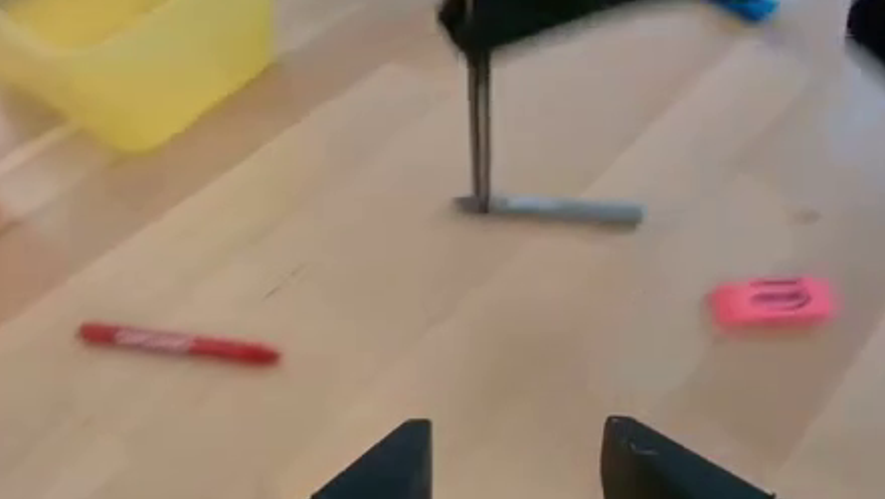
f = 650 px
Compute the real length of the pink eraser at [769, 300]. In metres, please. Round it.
Best guess, 0.05 m.

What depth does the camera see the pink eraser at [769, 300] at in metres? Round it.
About 0.29 m from the camera.

